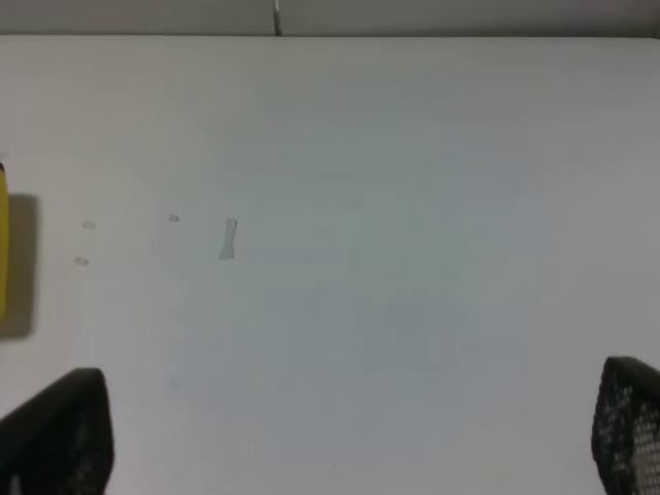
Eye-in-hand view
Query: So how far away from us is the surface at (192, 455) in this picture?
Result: 15 inches
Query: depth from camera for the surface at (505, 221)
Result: 20 inches
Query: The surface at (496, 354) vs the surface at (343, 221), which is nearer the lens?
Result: the surface at (496, 354)
